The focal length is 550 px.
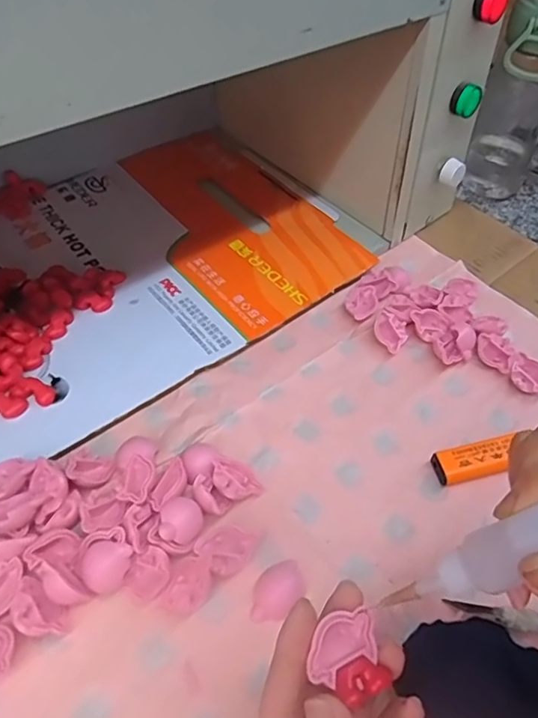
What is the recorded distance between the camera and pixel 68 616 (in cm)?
33.0

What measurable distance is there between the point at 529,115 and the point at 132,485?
0.64 m

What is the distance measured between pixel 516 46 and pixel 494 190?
0.17m

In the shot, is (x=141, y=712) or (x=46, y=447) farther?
(x=46, y=447)

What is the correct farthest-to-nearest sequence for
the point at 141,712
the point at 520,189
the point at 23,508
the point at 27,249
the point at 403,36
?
the point at 520,189
the point at 27,249
the point at 403,36
the point at 23,508
the point at 141,712

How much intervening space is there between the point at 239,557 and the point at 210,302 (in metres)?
0.22

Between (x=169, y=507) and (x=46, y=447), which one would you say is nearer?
(x=169, y=507)

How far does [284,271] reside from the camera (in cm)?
49.6

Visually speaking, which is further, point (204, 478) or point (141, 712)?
point (204, 478)

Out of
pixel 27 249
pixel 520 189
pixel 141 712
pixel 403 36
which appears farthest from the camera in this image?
pixel 520 189

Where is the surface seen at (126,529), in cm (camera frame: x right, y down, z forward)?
(-8.3, 10.0, 34.2)

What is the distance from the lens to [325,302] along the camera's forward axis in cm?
47.8

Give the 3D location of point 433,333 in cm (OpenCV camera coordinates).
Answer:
(14.0, -2.2, 45.7)

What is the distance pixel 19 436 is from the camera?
0.39 meters

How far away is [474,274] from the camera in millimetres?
514

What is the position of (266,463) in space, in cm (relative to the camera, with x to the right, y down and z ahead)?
(-0.1, 7.2, 39.0)

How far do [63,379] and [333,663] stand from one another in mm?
283

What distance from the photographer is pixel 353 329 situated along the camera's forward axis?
47.0 cm

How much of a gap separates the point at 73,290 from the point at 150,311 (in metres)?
0.06

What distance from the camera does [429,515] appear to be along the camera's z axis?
373 mm

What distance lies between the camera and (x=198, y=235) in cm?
53.4

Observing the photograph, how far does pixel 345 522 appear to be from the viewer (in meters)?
0.37

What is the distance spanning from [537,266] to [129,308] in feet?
1.27
